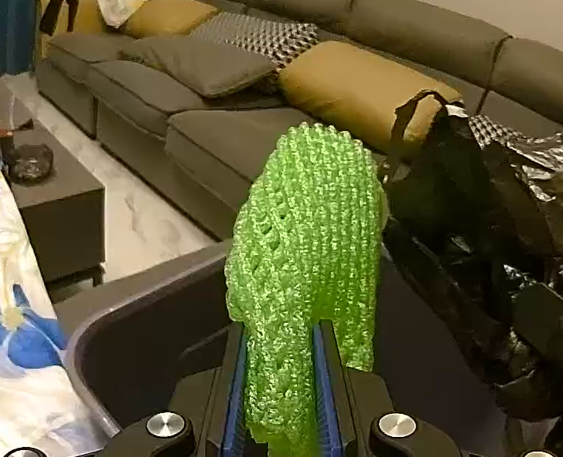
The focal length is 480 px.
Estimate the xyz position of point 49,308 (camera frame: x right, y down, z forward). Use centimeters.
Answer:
(-16.8, 5.8, 30.9)

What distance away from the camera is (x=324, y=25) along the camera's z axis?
6.040 feet

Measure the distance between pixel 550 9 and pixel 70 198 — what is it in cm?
164.5

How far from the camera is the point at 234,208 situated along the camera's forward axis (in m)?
1.266

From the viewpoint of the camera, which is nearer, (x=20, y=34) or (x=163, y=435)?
(x=163, y=435)

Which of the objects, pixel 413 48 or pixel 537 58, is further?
pixel 413 48

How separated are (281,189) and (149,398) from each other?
0.206 metres

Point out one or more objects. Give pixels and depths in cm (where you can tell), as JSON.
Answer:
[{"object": "green foam net", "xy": [308, 256]}, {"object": "black plastic bag", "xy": [504, 225], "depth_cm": 14.9}, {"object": "grey bin", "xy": [103, 348], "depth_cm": 24.7}]

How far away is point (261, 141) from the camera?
1.322 m

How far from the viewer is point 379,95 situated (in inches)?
57.30

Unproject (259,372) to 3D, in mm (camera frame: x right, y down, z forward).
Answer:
(-5, 35, 110)

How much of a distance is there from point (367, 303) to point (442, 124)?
0.228ft

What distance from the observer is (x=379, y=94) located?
4.775 ft

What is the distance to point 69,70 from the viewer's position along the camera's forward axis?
6.248ft

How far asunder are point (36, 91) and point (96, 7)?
0.607 meters

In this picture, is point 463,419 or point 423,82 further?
point 423,82

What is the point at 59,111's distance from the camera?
7.070 ft

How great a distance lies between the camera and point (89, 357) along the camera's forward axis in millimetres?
234
